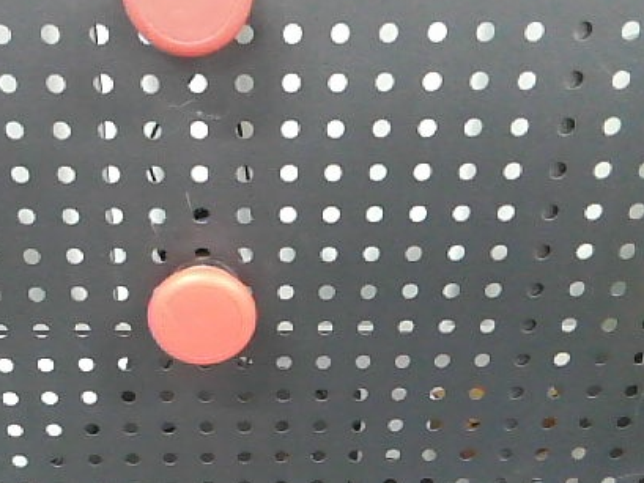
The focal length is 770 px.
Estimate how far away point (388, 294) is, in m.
0.295
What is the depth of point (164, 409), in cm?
31.9
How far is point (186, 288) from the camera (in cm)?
27.0
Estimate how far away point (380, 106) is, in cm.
26.4
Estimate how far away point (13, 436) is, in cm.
32.4
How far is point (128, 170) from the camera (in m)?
0.273
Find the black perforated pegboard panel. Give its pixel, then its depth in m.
(477, 192), 0.279 m
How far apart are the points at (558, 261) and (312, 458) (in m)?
0.127
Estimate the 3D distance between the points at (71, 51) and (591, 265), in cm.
20.5
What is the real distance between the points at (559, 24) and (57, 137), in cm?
17.3
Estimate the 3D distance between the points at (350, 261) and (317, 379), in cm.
5.3
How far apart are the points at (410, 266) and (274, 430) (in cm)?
9.0
